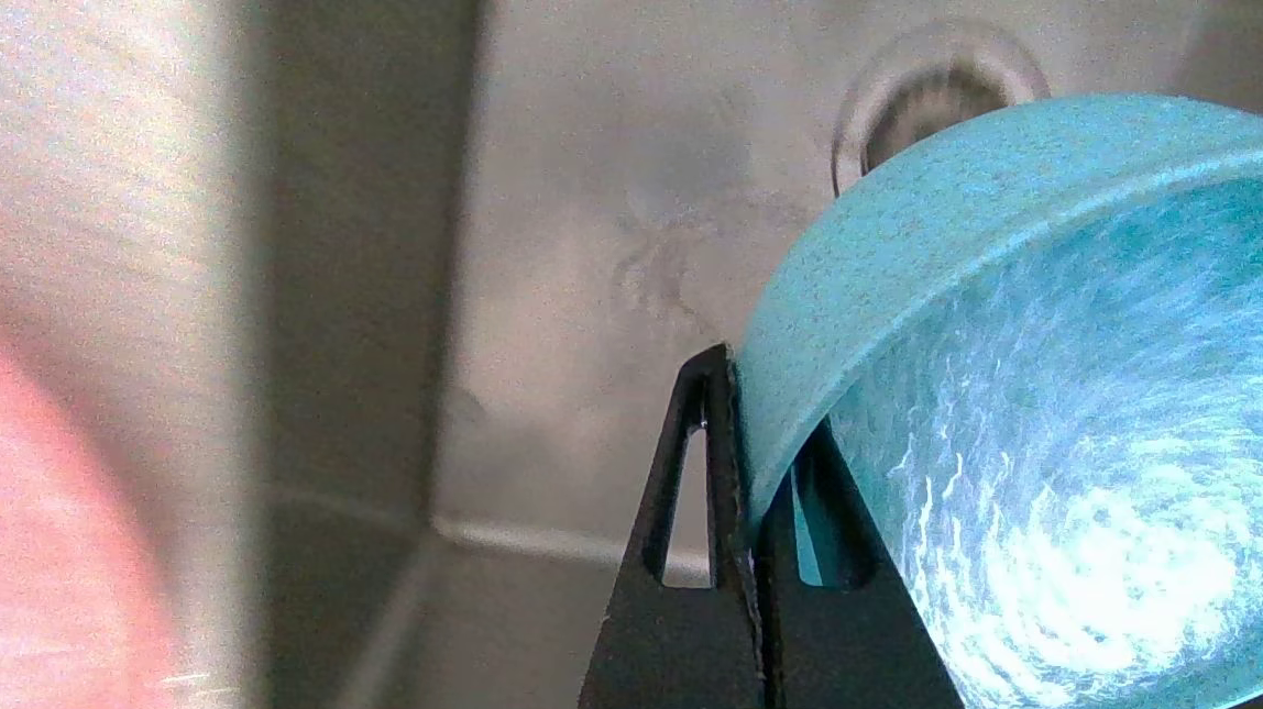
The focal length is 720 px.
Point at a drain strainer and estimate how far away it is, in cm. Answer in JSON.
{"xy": [955, 69], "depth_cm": 36.5}
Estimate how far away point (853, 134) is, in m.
0.37
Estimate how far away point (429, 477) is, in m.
0.40
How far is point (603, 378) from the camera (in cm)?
40.8
